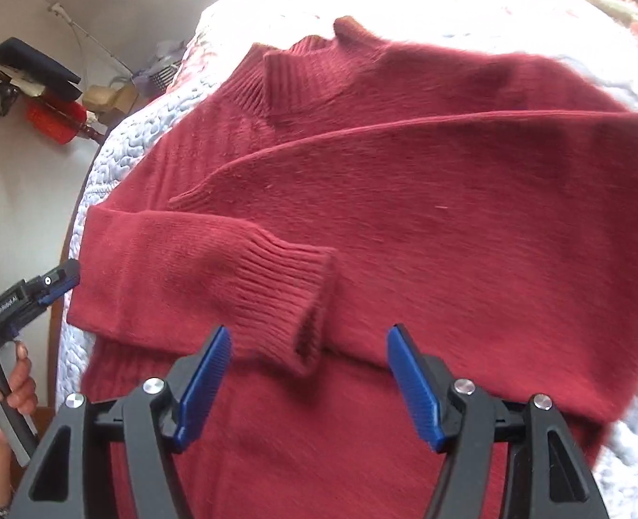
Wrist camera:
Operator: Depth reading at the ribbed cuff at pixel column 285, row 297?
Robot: roughly 16.8 centimetres
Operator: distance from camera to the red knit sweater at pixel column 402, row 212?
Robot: roughly 15.4 centimetres
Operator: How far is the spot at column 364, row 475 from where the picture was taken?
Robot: roughly 13.7 centimetres
